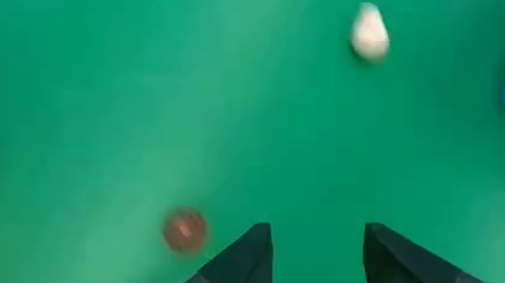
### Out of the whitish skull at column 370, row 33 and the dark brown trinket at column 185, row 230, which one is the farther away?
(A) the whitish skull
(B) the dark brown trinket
A

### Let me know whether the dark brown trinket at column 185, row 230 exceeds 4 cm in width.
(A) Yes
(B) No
B

